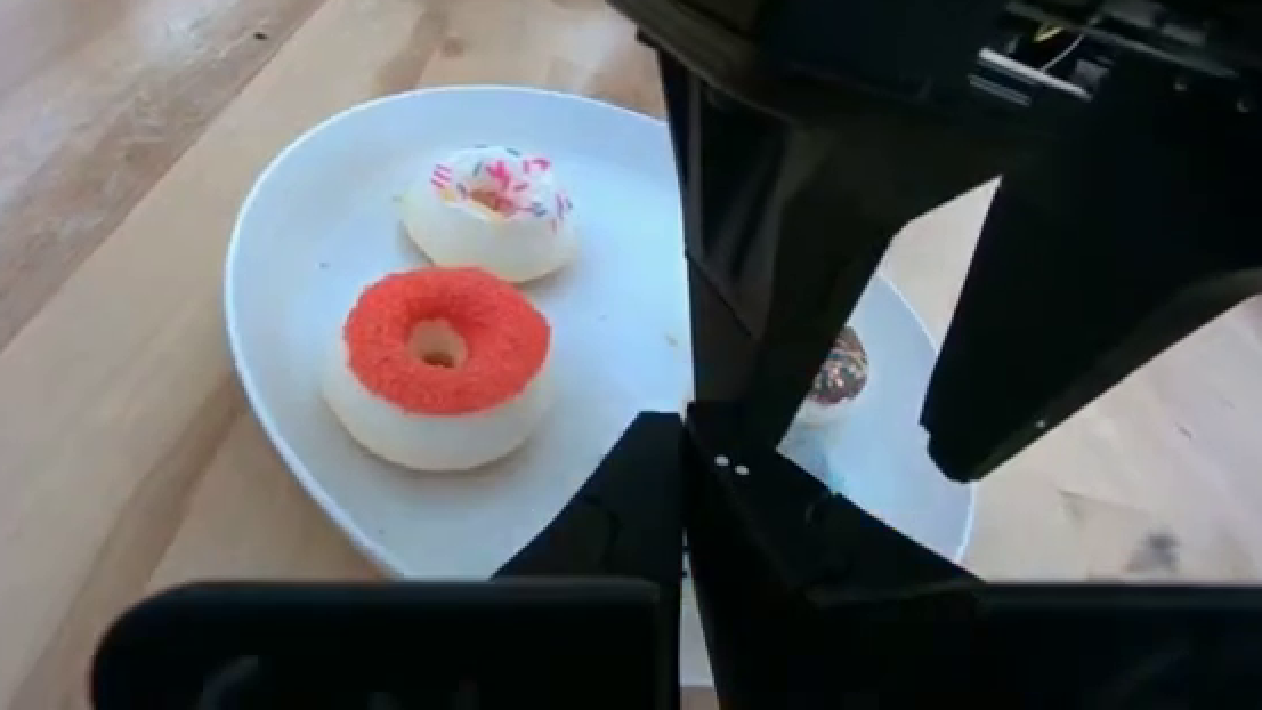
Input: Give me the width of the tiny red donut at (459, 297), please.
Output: 0.04 meters
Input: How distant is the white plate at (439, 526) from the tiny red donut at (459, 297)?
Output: 0.05 meters
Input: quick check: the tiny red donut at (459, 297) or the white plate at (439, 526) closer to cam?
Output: the white plate
